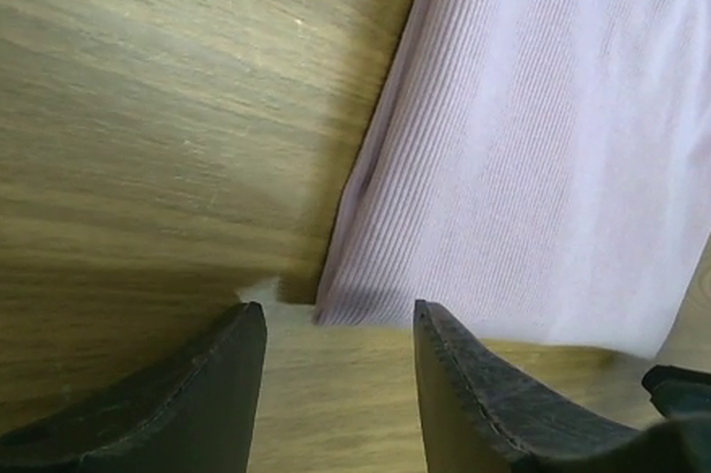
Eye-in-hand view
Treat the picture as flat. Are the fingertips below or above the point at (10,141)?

below

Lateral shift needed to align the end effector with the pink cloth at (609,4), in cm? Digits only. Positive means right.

8.4

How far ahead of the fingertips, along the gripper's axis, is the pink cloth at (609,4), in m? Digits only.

0.100

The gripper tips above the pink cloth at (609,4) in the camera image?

no

